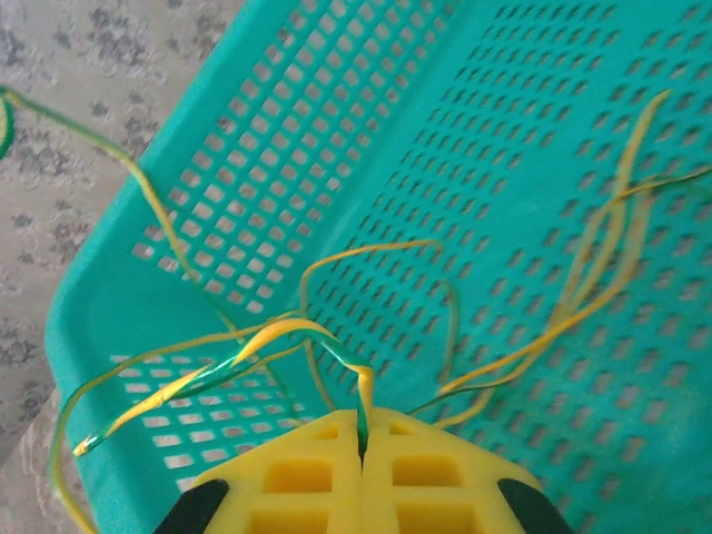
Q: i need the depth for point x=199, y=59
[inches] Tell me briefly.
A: Point x=199, y=59 is at a depth of 16.2 in.
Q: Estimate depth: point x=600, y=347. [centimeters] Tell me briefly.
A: The range from the camera to point x=600, y=347 is 16.3 cm.
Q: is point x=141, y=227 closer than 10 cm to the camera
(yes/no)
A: No.
